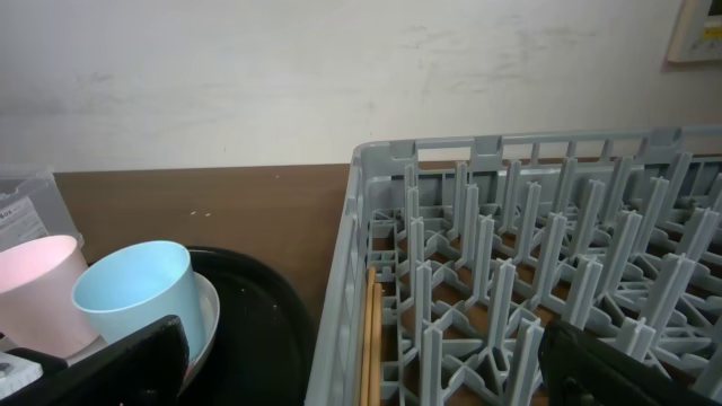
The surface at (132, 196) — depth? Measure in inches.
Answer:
Approx. 23.4 inches
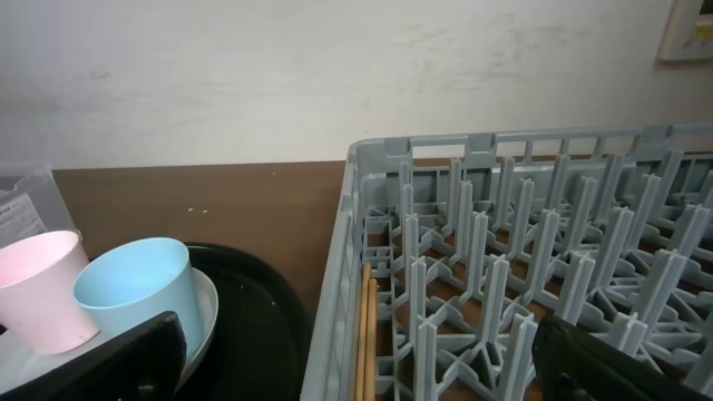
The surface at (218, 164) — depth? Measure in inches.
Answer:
Approx. 26.4 inches
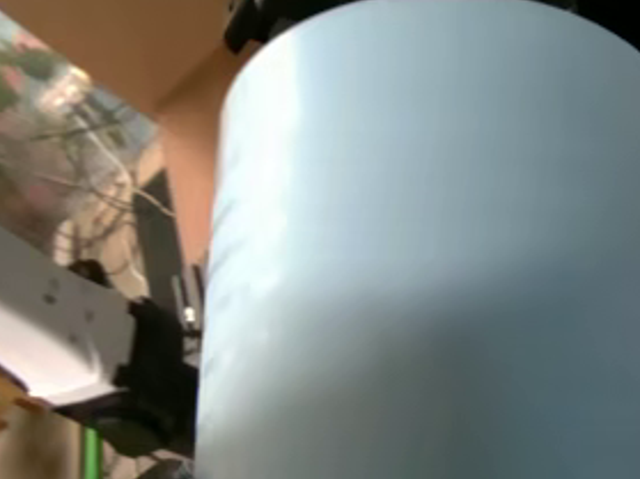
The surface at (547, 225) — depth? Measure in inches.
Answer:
Approx. 3.0 inches
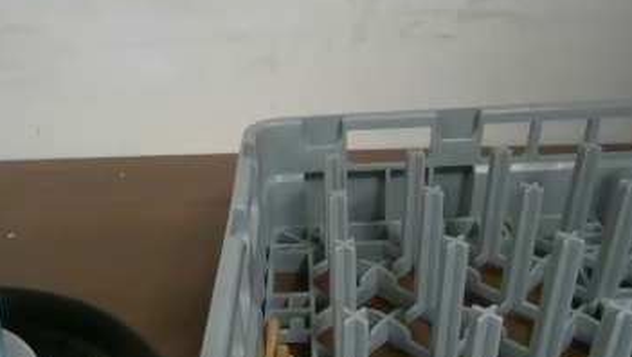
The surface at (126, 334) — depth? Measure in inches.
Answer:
Approx. 13.3 inches
